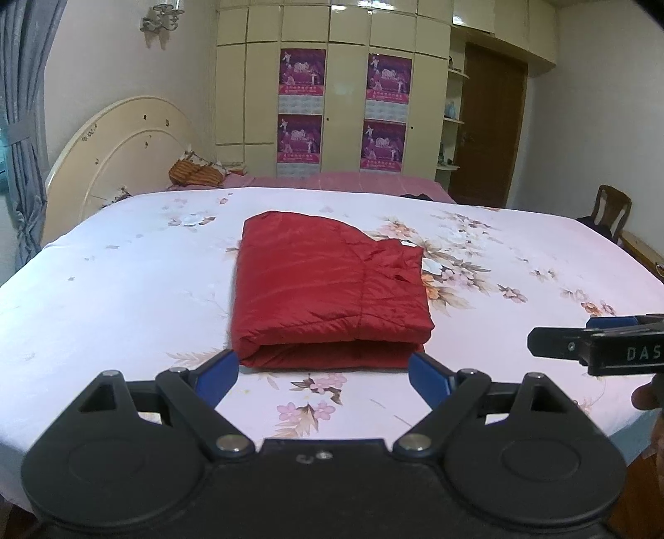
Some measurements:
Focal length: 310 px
Question: So how far away from us is the cream headboard in this picture? (in cm) Format: JSON
Answer: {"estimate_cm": 117.5}

Question: Point to the floral bedsheet, then give the depth in cm. Format: JSON
Answer: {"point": [125, 299], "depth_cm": 40.4}

Question: How far does the camera sit from point (513,156)? (in cm) Format: JSON
Answer: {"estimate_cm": 297.2}

Question: Is a red padded garment in the frame? Format: JSON
Answer: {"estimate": true}

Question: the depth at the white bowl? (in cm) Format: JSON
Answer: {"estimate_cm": null}

Question: Do you have the brown door in sight? Format: JSON
Answer: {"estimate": true}

Question: How far away does point (79,356) sit from the point where this was shot? (in cm) Format: JSON
Answer: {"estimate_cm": 29.4}

